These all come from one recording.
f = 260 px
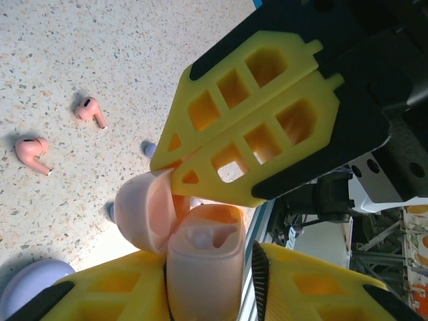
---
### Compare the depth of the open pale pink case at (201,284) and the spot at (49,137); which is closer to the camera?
the open pale pink case at (201,284)

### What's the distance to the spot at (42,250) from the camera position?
approximately 20.3cm

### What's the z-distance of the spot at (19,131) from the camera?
approximately 19.9cm

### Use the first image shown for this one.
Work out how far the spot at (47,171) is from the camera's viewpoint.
approximately 20.4cm

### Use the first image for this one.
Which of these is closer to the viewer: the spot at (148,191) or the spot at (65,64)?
the spot at (148,191)

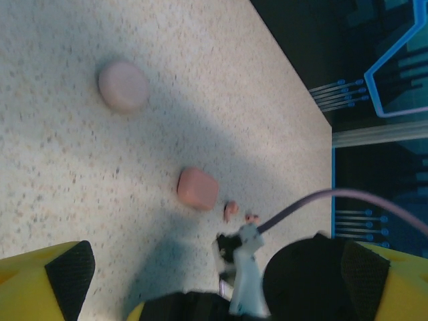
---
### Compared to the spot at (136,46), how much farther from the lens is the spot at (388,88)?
approximately 38.5cm

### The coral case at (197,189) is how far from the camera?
approximately 30.4cm

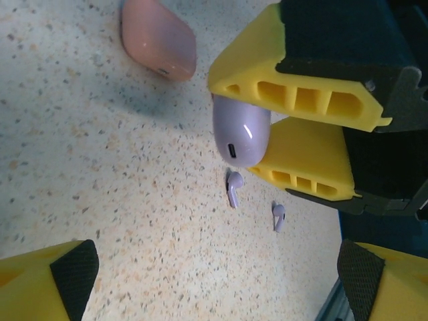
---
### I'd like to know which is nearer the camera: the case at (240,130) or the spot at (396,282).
the spot at (396,282)

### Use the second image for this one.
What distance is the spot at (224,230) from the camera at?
approximately 37.0cm

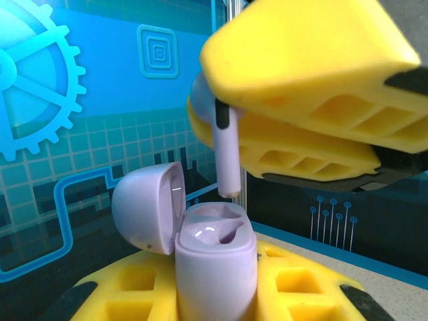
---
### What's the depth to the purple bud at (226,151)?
approximately 5.8cm

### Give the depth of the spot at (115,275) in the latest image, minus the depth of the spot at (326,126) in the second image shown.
-76.1cm

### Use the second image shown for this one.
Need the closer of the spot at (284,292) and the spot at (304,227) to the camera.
the spot at (284,292)

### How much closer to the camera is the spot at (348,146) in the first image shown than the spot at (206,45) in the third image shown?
17.8cm

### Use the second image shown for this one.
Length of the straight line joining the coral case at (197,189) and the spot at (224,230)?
approximately 9.9cm

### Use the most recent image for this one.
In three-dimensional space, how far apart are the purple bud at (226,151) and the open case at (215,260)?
approximately 2.4cm

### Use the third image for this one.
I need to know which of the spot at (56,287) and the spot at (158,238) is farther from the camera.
the spot at (158,238)

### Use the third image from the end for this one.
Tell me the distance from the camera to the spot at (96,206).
approximately 23.0cm

